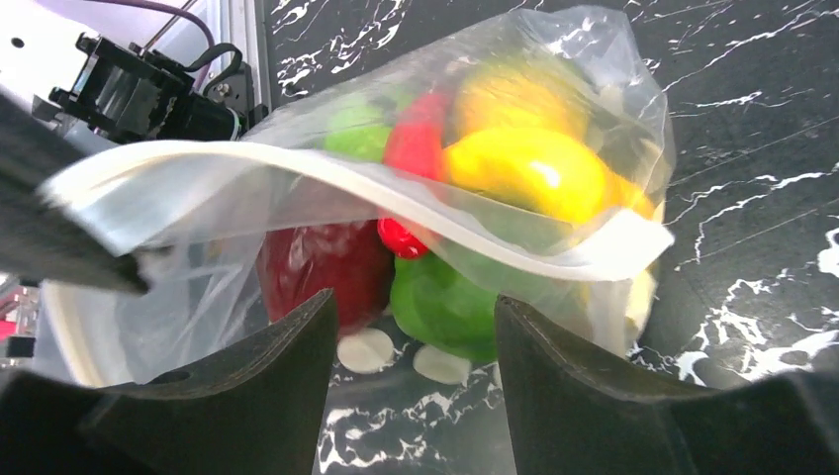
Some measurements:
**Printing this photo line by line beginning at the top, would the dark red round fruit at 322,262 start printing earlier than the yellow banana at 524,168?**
No

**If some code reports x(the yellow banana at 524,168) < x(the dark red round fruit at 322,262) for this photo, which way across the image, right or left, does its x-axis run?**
Left

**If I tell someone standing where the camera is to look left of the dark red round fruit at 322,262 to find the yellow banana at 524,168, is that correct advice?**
No

